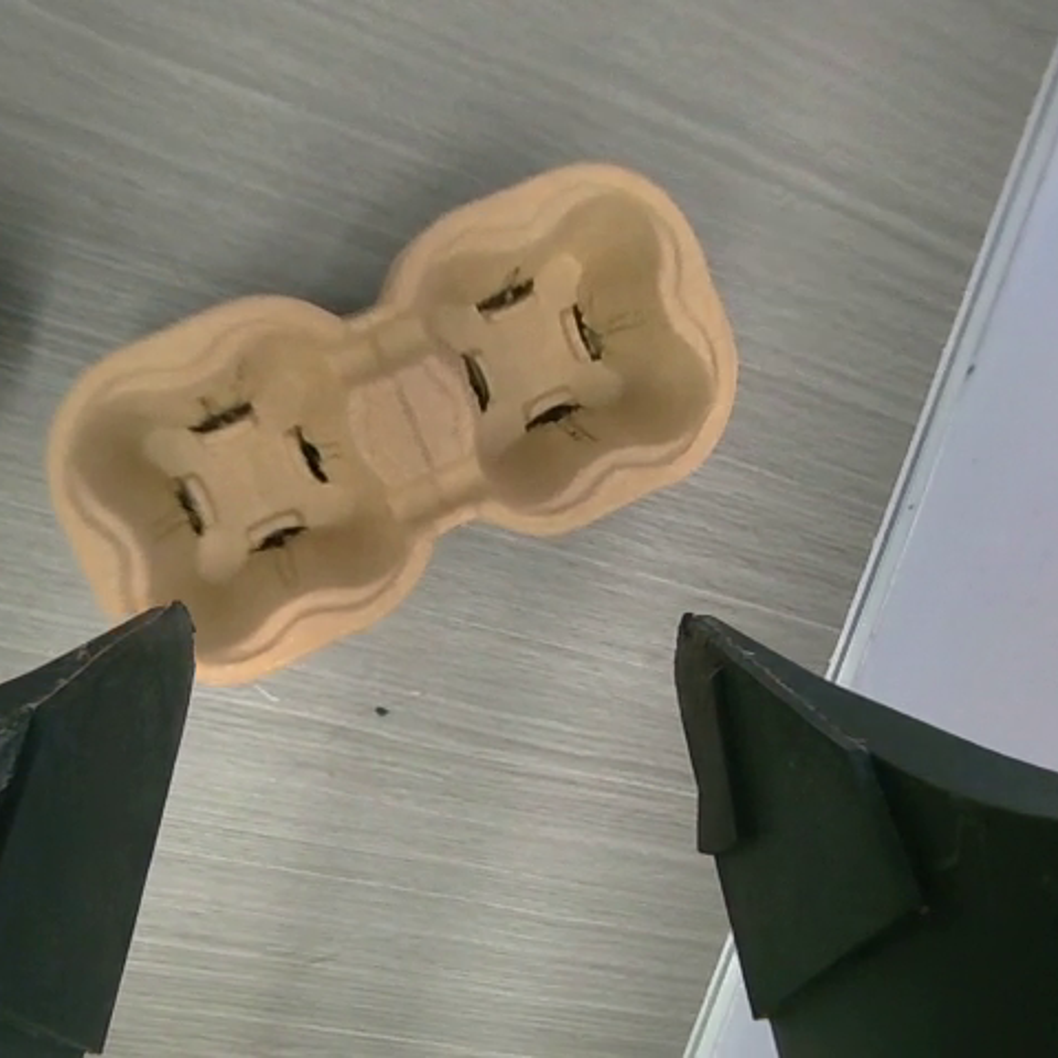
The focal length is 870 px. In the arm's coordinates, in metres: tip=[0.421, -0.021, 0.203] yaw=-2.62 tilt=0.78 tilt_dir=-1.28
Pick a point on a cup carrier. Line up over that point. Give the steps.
Cup carrier: at (400, 419)
Going straight down, the gripper lands at: (341, 529)
Offset right in the picture ≈ 0.015 m
Offset up in the picture ≈ 0.036 m
Picture right, in the arm's axes = (cos(yaw), sin(yaw)) = (cos(-2.62), sin(-2.62)) = (-0.867, -0.498)
Picture up, in the arm's axes = (-sin(yaw), cos(yaw)) = (0.498, -0.867)
Move = offset right × picture right + offset up × picture up = 0.015 × (-0.867, -0.498) + 0.036 × (0.498, -0.867) = (0.005, -0.039) m
New position = tip + move = (0.421, -0.021) + (0.005, -0.039) = (0.426, -0.060) m
Length of the move = √(0.005² + (-0.039)²) = 0.039 m
Lined up to begin with (within 0.02 m)? 0.039 ≥ 0.02, so no
